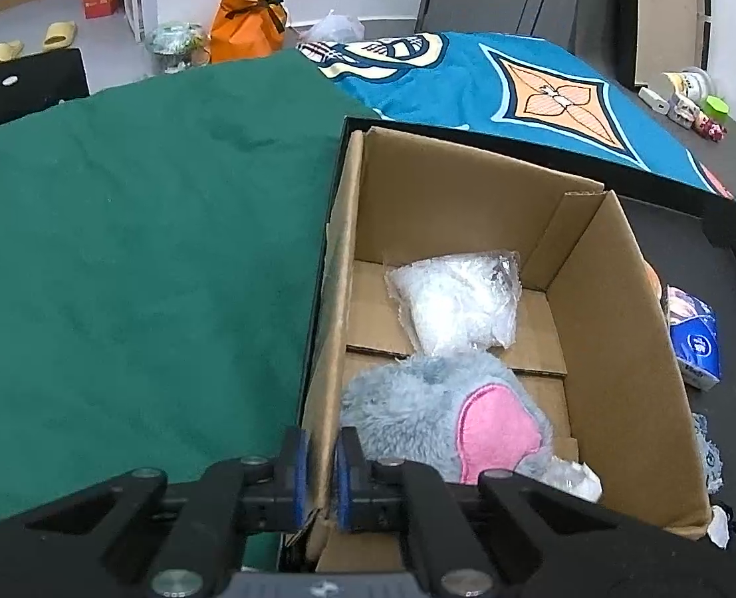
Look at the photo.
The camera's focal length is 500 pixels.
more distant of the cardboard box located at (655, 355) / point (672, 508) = cardboard box located at (655, 355)
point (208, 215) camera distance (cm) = 33.9
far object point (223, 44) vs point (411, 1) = point (411, 1)
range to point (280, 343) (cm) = 28.4
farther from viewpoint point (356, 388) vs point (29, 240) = point (29, 240)
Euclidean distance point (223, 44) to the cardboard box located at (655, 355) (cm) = 126.7
